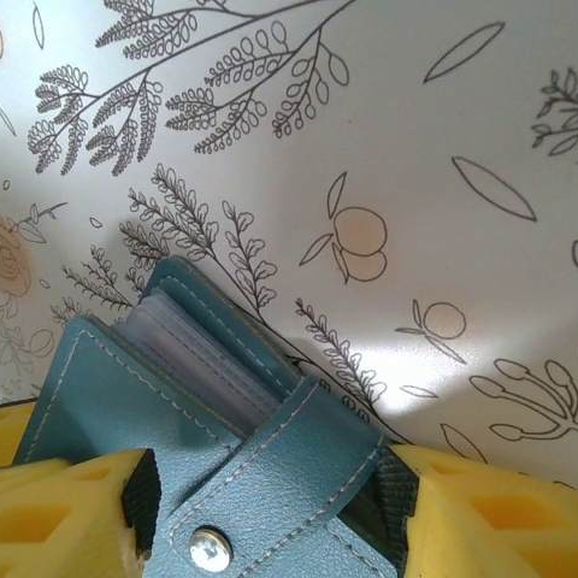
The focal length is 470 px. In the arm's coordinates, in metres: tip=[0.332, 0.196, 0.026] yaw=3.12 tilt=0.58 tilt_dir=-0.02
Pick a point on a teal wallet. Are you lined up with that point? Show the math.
Teal wallet: pixel (282, 496)
Going straight down, the gripper lands at: (272, 467)
Gap right in the image ≈ 0.004 m
Gap up in the image ≈ -0.002 m
Image right, in the arm's axes = (cos(yaw), sin(yaw)) = (cos(3.12), sin(3.12)) = (-1.000, 0.022)
Image up, in the arm's axes = (-sin(yaw), cos(yaw)) = (-0.022, -1.000)
Move = gap right · image right + gap up · image up = 0.004 · (-1.000, 0.022) + (-0.002) · (-0.022, -1.000) = (-0.004, 0.002) m
Target = tip + move = (0.332, 0.196) + (-0.004, 0.002) = (0.328, 0.198) m
Distance to move = √((-0.004)² + 0.002²) = 0.004 m
Lined up (within 0.02 m)? 0.004 < 0.02, so yes
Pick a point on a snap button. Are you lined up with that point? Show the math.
Snap button: pixel (210, 548)
Going straight down, the gripper lands at: (272, 467)
Gap right in the image ≈ -0.010 m
Gap up in the image ≈ -0.019 m
Image right, in the arm's axes = (cos(yaw), sin(yaw)) = (cos(3.12), sin(3.12)) = (-1.000, 0.022)
Image up, in the arm's axes = (-sin(yaw), cos(yaw)) = (-0.022, -1.000)
Move = gap right · image right + gap up · image up = -0.010 · (-1.000, 0.022) + (-0.019) · (-0.022, -1.000) = (0.010, 0.019) m
Target = tip + move = (0.332, 0.196) + (0.010, 0.019) = (0.342, 0.215) m
Distance to move = √(0.010² + 0.019²) = 0.021 m
Lined up (within 0.02 m)? 0.021 ≥ 0.02, so no
